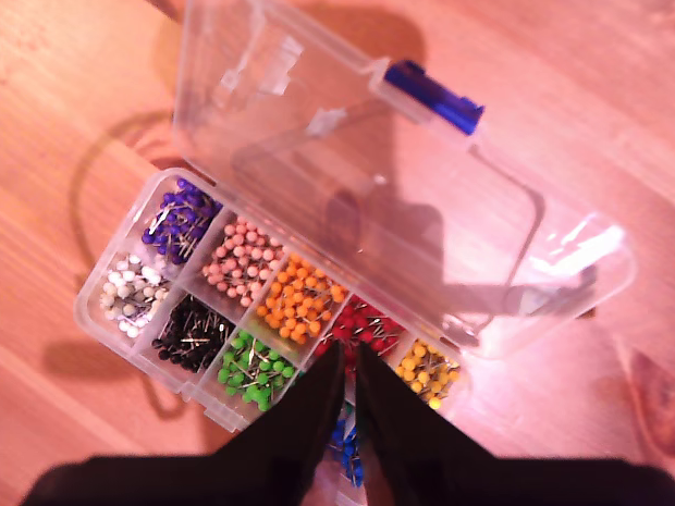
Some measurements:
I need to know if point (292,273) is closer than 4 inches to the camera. No
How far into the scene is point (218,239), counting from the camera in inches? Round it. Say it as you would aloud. Seven inches
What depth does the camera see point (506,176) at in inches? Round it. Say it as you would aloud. Seven inches
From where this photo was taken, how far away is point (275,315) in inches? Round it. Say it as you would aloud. Seven inches
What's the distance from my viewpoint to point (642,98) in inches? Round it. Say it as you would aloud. Six inches
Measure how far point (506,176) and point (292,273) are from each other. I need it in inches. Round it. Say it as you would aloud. Three inches
